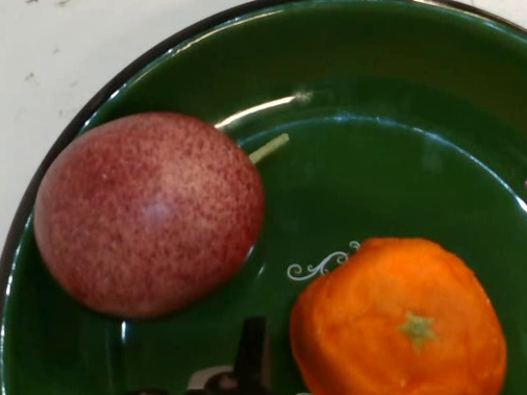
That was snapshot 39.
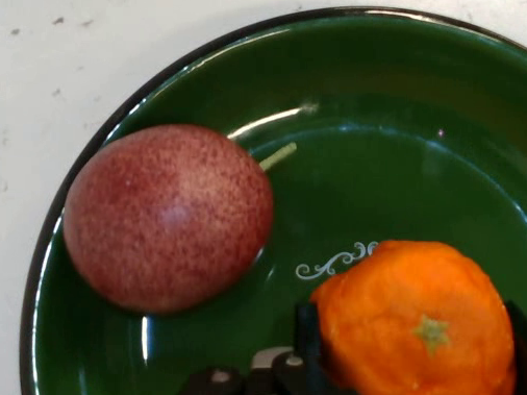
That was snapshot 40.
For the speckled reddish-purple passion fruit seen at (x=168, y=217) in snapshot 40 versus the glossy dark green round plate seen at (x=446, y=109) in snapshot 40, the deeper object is the glossy dark green round plate.
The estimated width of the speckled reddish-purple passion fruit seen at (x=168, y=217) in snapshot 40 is 0.065 meters.
